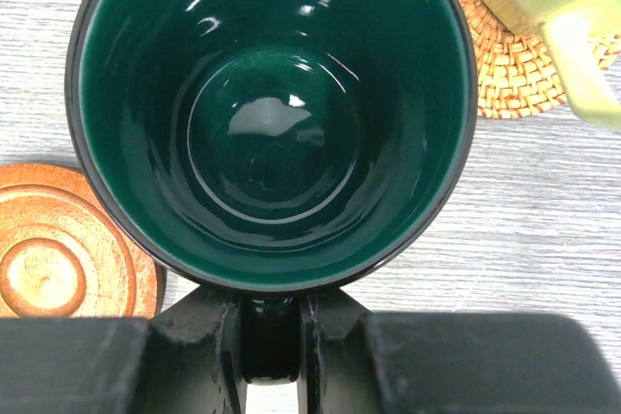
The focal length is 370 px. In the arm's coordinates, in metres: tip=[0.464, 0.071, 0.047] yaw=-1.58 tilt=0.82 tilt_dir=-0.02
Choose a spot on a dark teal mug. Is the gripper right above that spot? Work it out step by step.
Dark teal mug: pixel (272, 116)
Where the gripper would land: (271, 256)
Gap right in the picture ≈ 0.001 m
Gap up in the picture ≈ 0.053 m
Picture right, in the arm's axes = (cos(yaw), sin(yaw)) = (cos(-1.58), sin(-1.58)) = (-0.009, -1.000)
Picture up, in the arm's axes = (-sin(yaw), cos(yaw)) = (1.000, -0.009)
Move = gap right × picture right + gap up × picture up = 0.001 × (-0.009, -1.000) + 0.053 × (1.000, -0.009) = (0.053, -0.001) m
Goal = tip + move = (0.464, 0.071) + (0.053, -0.001) = (0.517, 0.070) m
Distance to move = √(0.053² + (-0.001)²) = 0.053 m
Lined up (within 0.02 m)? 0.053 ≥ 0.02, so no
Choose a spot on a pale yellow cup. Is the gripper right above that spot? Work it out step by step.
Pale yellow cup: pixel (564, 21)
Where the gripper would land: (271, 256)
Gap right in the picture ≈ 0.098 m
Gap up in the picture ≈ 0.082 m
Picture right, in the arm's axes = (cos(yaw), sin(yaw)) = (cos(-1.58), sin(-1.58)) = (-0.009, -1.000)
Picture up, in the arm's axes = (-sin(yaw), cos(yaw)) = (1.000, -0.009)
Move = gap right × picture right + gap up × picture up = 0.098 × (-0.009, -1.000) + 0.082 × (1.000, -0.009) = (0.081, -0.099) m
Goal = tip + move = (0.464, 0.071) + (0.081, -0.099) = (0.545, -0.028) m
Distance to move = √(0.081² + (-0.099)²) = 0.128 m
Lined up (within 0.02 m)? 0.128 ≥ 0.02, so no
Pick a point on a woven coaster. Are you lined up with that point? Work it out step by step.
Woven coaster: pixel (521, 90)
Where the gripper would land: (271, 256)
Gap right in the picture ≈ 0.112 m
Gap up in the picture ≈ 0.071 m
Picture right, in the arm's axes = (cos(yaw), sin(yaw)) = (cos(-1.58), sin(-1.58)) = (-0.009, -1.000)
Picture up, in the arm's axes = (-sin(yaw), cos(yaw)) = (1.000, -0.009)
Move = gap right × picture right + gap up × picture up = 0.112 × (-0.009, -1.000) + 0.071 × (1.000, -0.009) = (0.070, -0.113) m
Goal = tip + move = (0.464, 0.071) + (0.070, -0.113) = (0.534, -0.042) m
Distance to move = √(0.070² + (-0.113)²) = 0.133 m
Lined up (within 0.02 m)? 0.133 ≥ 0.02, so no
